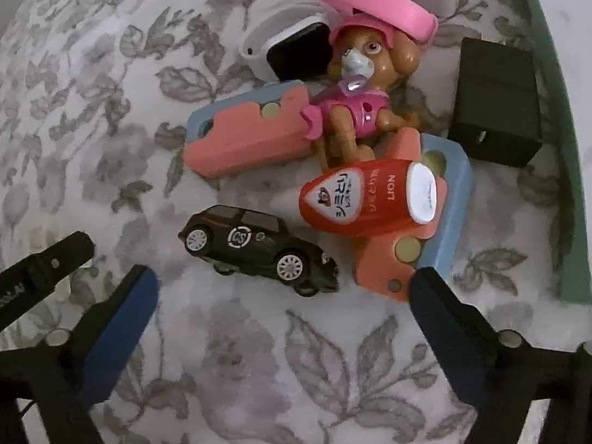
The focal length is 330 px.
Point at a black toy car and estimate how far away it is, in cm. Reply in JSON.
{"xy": [251, 242], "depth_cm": 13.4}
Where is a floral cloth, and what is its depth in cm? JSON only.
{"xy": [251, 387], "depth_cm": 14.1}
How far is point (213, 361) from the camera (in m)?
0.152
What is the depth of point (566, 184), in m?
0.118
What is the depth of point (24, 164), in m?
0.272
